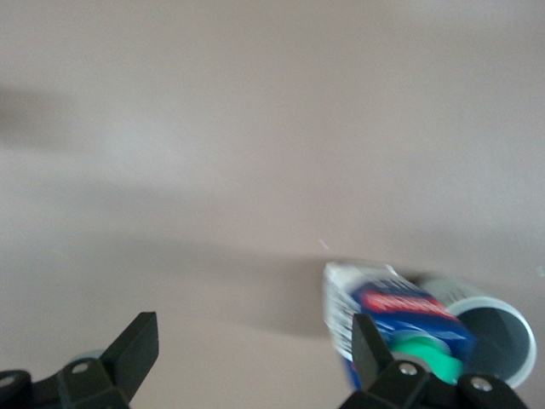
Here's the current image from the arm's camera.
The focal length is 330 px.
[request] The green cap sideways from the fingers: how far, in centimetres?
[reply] 11.4 to the right
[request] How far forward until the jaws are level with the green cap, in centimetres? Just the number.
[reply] 5.4
